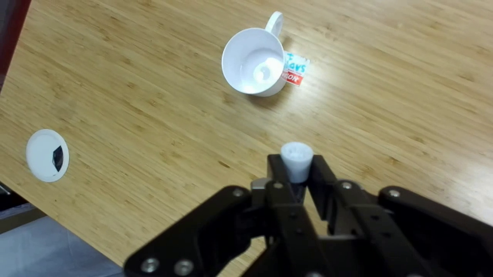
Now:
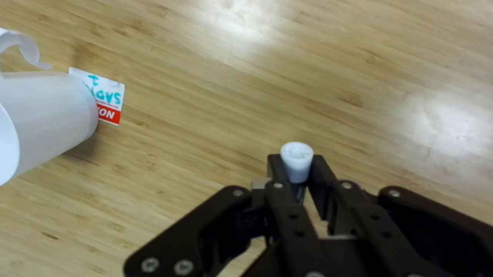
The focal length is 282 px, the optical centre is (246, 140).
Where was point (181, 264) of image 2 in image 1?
on the gripper
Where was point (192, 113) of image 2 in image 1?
[352, 80]
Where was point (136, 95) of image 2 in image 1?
[316, 67]
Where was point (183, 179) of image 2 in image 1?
[336, 126]
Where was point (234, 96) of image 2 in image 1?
[383, 71]
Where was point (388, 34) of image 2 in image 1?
out of view
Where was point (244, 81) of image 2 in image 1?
[392, 61]
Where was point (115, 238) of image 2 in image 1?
hidden
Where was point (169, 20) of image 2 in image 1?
[349, 23]
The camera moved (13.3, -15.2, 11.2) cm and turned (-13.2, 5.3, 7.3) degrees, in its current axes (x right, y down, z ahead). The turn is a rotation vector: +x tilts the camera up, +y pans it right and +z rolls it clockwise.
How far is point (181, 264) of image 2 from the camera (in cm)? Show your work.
Same point in image 1: it moves with the camera, so can't triangulate
Depth by eye ≈ 8.4 cm
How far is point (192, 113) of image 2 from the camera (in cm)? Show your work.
Same point in image 1: (352, 80)
Lens distortion: small
Corrected for the turn = (352, 80) rotated by (13.2, -5.3, -7.3) degrees = (318, -2)
Shift in x = 318 − 192 = 126 px
Pixels from centre = 318 − 246 = 72 px
Depth = (focal length × move right − pixels from centre × move ahead) ÷ shift = (282 × 13.3 − 72 × 11.2) ÷ 126 = (3750.6 − 806.4) ÷ 126 = 2944.2 ÷ 126 = 23.4 cm
